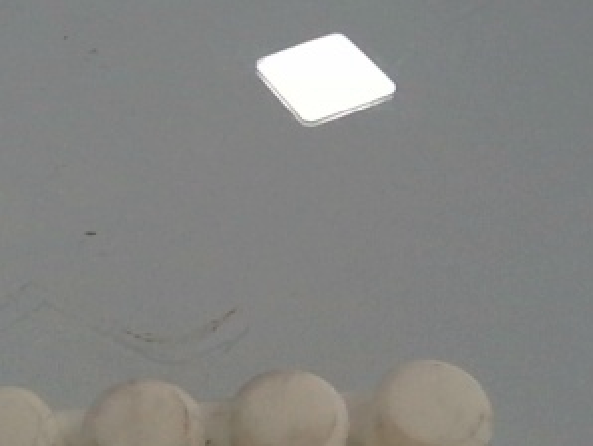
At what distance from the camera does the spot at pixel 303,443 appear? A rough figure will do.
Around 6 inches
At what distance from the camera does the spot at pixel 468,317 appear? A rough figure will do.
Around 9 inches
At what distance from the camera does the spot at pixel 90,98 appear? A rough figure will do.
Around 12 inches
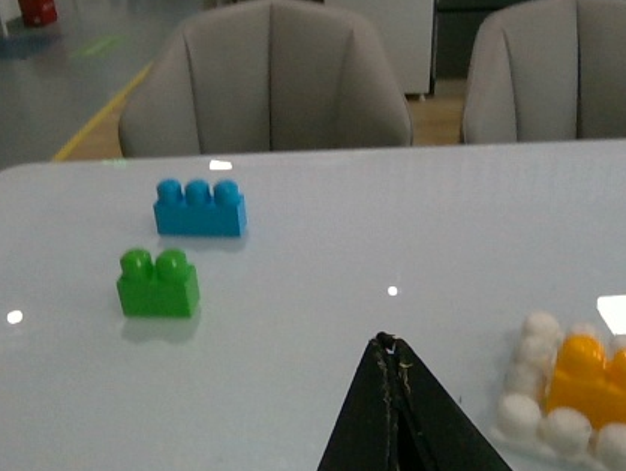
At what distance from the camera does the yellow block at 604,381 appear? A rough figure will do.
Around 15 inches
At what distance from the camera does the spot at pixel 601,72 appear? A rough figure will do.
Around 39 inches
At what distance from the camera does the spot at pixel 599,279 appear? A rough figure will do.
Around 23 inches
